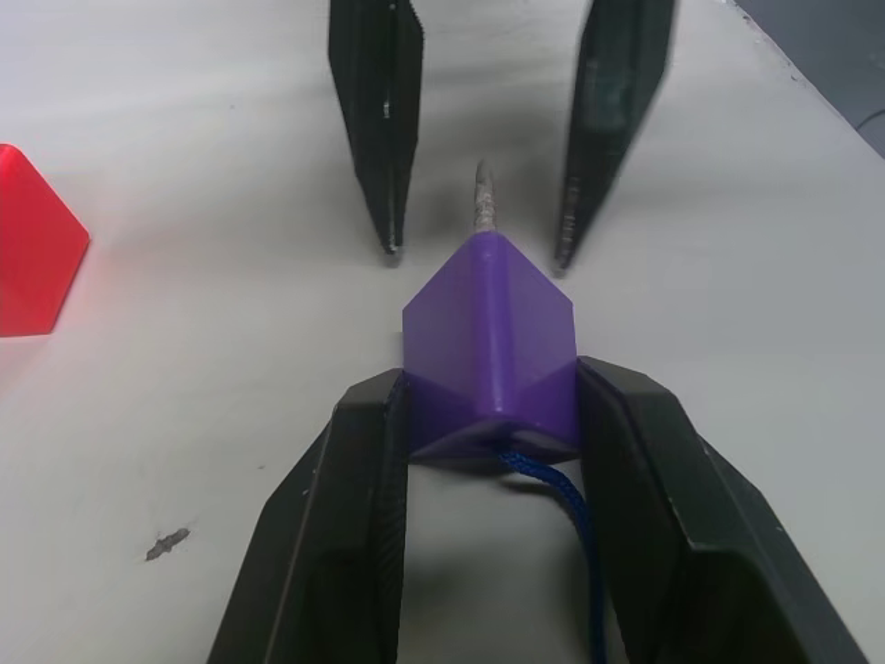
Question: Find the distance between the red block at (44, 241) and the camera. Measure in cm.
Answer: ~11.8 centimeters.

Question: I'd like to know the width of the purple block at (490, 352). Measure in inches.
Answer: ~1.2 inches.

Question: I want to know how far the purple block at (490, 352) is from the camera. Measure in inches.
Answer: ~3.1 inches.

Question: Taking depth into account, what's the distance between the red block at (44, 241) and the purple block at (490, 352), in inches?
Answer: ~4.1 inches.

